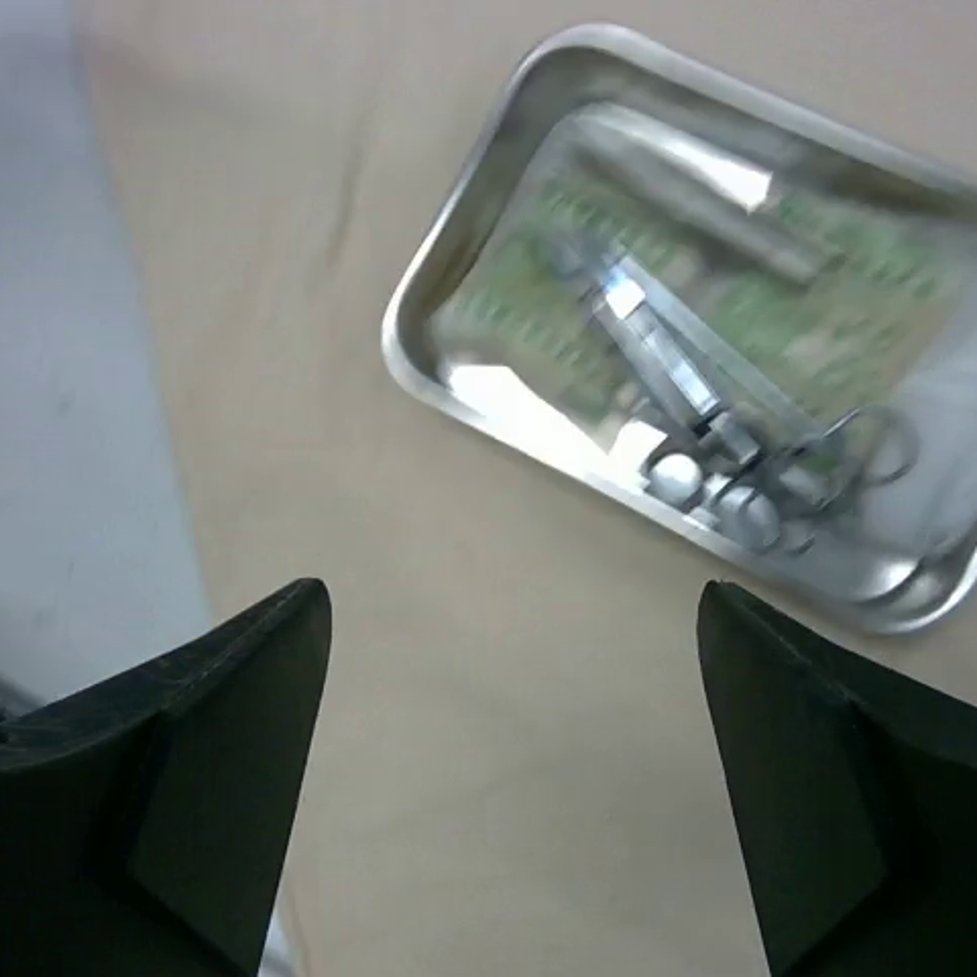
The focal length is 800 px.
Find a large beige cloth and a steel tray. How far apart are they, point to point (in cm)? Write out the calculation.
Large beige cloth: at (275, 306), depth ~ 37.0 cm
Steel tray: at (845, 139), depth ~ 32.2 cm
Offset across the image ~ 25.1 cm
Depth offset = 37.0 - 32.2 = 4.8 cm
Total distance = sqrt(offset across the image**2 + depth offset**2) = sqrt(25.1**2 + 4.8**2) = 25.6 cm
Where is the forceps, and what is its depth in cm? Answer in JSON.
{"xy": [674, 367], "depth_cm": 33.2}
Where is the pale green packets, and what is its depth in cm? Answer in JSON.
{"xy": [560, 306], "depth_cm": 34.3}
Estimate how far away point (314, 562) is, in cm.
35.9
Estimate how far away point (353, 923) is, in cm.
34.6
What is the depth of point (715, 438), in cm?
32.6
